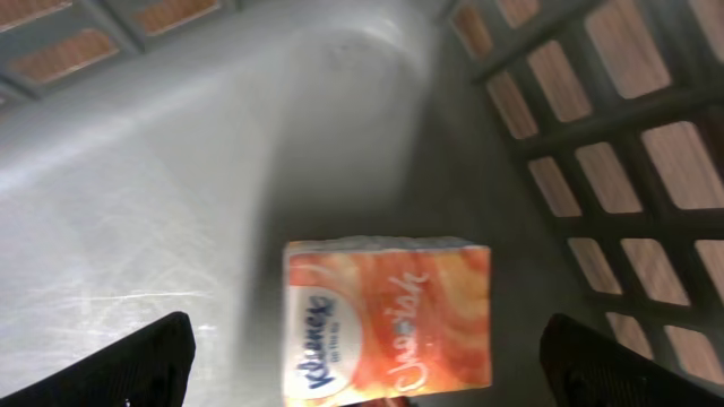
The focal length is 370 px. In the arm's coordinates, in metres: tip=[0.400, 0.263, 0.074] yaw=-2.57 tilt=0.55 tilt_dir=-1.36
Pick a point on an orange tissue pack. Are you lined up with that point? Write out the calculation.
Orange tissue pack: at (386, 322)
Going straight down, the gripper lands at: (345, 312)
Gap right in the picture ≈ 0.014 m
Gap up in the picture ≈ -0.004 m
Picture right, in the arm's axes = (cos(yaw), sin(yaw)) = (cos(-2.57), sin(-2.57)) = (-0.841, -0.541)
Picture up, in the arm's axes = (-sin(yaw), cos(yaw)) = (0.541, -0.841)
Move = gap right * picture right + gap up * picture up = 0.014 * (-0.841, -0.541) + (-0.004) * (0.541, -0.841) = (-0.014, -0.004) m
Goal = tip + move = (0.400, 0.263) + (-0.014, -0.004) = (0.386, 0.259) m
Length of the move = sqrt((-0.014)^2 + (-0.004)^2) = 0.015 m
Lined up (within 0.02 m)? 0.015 < 0.02, so yes
